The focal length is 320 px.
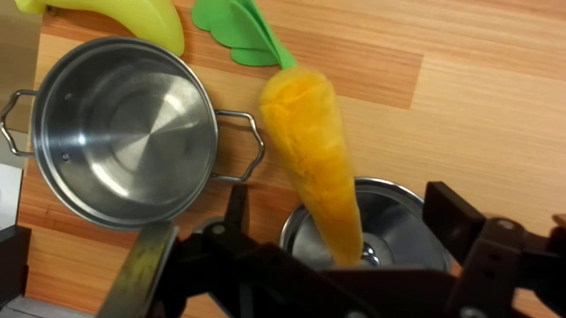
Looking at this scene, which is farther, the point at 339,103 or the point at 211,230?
the point at 339,103

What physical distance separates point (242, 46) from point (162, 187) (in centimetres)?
10.1

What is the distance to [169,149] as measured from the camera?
0.204 meters

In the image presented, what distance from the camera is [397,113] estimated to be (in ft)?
0.655

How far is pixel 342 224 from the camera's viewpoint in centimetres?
17.9

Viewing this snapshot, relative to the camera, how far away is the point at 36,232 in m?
0.221

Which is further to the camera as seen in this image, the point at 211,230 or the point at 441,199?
the point at 441,199

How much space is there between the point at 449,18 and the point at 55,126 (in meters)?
0.239

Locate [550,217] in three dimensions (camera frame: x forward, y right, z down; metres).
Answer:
(0.198, 0.163, 0.035)

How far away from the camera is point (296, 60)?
0.658 feet

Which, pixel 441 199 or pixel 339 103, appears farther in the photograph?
pixel 339 103

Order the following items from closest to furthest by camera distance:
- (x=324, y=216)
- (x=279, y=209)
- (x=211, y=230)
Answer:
(x=211, y=230), (x=324, y=216), (x=279, y=209)

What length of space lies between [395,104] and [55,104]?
20.0 centimetres

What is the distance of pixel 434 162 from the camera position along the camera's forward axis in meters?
0.200

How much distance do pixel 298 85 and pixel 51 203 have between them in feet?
0.612

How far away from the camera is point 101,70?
7.70 inches

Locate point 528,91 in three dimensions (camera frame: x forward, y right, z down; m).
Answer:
(0.192, 0.144, -0.041)

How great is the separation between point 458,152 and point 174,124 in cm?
17.6

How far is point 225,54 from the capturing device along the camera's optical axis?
0.674 ft

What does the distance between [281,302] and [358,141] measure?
140 millimetres

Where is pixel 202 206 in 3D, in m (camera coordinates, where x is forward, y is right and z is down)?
(0.214, -0.054, 0.031)

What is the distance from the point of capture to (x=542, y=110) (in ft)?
0.631

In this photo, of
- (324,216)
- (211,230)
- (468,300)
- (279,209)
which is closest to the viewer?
(468,300)
